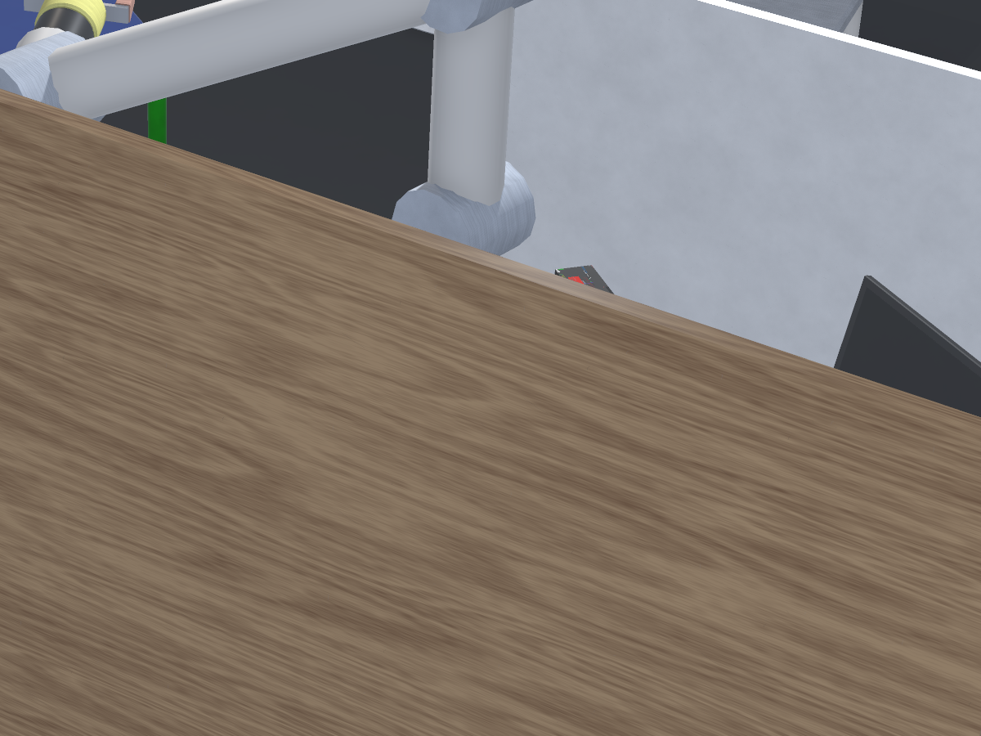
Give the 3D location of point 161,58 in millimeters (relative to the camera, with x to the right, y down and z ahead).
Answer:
(-330, -310, 2799)

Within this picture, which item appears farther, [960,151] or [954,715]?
[960,151]

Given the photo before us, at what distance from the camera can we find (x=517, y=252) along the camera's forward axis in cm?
354.4

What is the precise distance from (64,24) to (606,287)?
653 millimetres

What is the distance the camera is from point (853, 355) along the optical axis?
2.817 metres

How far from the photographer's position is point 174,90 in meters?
2.825

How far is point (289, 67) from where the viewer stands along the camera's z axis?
5.204 meters

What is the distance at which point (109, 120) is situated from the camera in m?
4.968

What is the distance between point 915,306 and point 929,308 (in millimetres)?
18

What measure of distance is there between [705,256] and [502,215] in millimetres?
581

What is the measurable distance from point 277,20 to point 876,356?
2.241ft

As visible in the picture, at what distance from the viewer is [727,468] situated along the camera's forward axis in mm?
2049

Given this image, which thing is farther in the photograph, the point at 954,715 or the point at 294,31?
the point at 294,31

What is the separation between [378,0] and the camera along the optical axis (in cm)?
274.7

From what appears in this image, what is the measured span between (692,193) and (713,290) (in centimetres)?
12.7

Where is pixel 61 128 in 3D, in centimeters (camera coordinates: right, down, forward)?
(-34.7, -19.4, 226.0)

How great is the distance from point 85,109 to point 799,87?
86.4 cm

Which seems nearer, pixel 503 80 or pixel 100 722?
pixel 100 722

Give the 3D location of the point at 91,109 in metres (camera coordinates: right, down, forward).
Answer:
(-0.406, -0.262, 2.838)

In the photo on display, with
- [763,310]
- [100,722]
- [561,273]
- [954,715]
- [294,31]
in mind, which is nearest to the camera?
[954,715]

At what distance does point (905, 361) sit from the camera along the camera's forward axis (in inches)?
108.19

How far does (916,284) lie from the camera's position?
3255 millimetres

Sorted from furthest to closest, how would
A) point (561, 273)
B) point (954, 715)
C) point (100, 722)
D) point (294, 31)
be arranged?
point (561, 273), point (294, 31), point (100, 722), point (954, 715)
